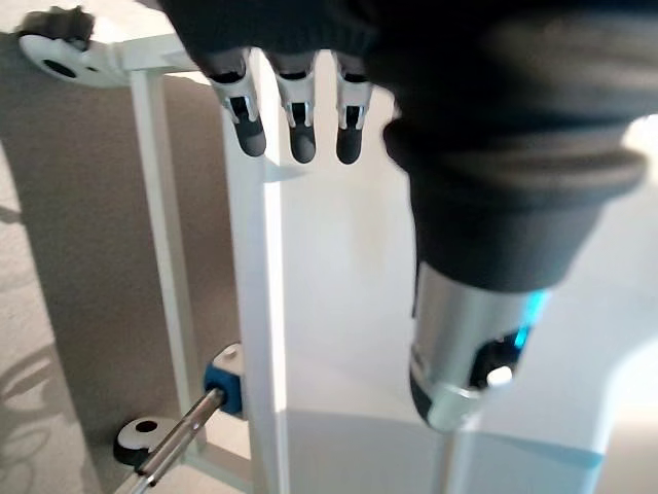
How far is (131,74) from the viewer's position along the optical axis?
373mm

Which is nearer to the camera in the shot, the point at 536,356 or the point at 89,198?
the point at 536,356

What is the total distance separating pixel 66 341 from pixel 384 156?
21.33 inches

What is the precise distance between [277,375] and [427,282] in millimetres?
212

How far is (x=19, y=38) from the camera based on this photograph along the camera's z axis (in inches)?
13.89

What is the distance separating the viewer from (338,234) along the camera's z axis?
0.208 metres

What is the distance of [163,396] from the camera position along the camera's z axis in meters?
0.630

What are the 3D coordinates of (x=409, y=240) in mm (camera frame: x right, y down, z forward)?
(45, -14, 194)

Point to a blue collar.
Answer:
(221,384)

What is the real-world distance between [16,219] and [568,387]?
592mm

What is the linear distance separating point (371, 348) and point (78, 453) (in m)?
0.581

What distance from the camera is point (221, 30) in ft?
0.227

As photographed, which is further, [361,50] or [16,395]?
[16,395]

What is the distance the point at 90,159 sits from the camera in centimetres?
45.9

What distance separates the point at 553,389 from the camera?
186mm

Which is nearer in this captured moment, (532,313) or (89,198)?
(532,313)

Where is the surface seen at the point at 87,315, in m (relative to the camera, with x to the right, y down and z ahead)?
(-0.379, 0.079, 0.493)

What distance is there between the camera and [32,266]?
16.76 inches
